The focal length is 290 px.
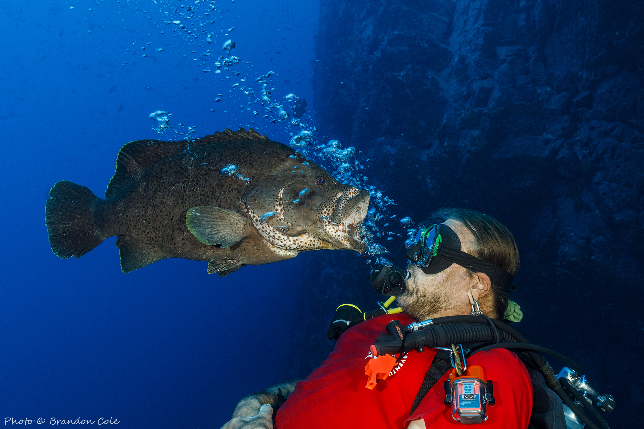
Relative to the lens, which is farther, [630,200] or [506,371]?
[630,200]

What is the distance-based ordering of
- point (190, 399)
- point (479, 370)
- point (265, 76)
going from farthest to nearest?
point (190, 399)
point (265, 76)
point (479, 370)

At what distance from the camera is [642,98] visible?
9.23m

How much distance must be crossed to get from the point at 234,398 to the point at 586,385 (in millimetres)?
45072

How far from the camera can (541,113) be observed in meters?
12.0

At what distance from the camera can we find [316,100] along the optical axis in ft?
88.9

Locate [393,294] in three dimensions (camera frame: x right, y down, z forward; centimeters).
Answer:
(67, 74, 269)

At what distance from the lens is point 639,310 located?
8992mm

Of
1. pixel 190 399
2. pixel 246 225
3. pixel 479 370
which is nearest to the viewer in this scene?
pixel 479 370

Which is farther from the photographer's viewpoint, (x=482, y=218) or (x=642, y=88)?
(x=642, y=88)

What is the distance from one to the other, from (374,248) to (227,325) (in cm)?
6063

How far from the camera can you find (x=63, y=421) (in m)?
36.8

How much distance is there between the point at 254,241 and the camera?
2.16 m

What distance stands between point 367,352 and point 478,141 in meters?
13.2

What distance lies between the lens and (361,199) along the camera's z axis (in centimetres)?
198

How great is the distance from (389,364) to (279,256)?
3.39 feet

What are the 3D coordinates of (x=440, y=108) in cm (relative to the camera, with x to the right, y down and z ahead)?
(629, -563, 1533)

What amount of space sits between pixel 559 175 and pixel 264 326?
45214 mm

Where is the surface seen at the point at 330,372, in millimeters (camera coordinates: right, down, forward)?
(67, 1281, 2340)

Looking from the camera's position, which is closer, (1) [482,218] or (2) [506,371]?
(2) [506,371]

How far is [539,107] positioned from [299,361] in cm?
2242

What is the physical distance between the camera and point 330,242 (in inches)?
81.5

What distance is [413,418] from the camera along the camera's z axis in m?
1.53
